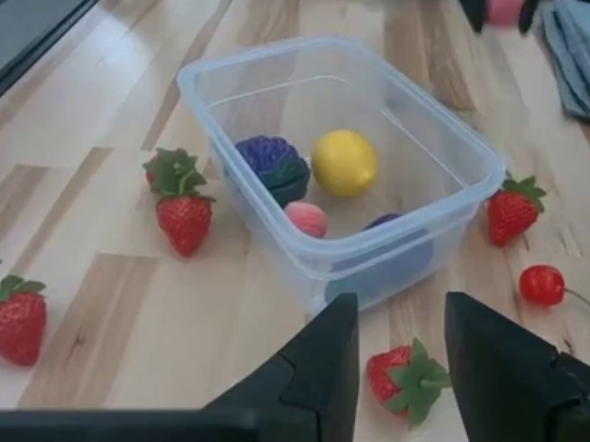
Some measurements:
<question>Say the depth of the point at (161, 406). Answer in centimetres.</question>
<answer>roughly 23.1 cm</answer>
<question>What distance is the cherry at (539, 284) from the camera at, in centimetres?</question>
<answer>roughly 25.2 cm</answer>
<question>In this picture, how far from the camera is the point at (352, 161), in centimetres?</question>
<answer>roughly 29.5 cm</answer>
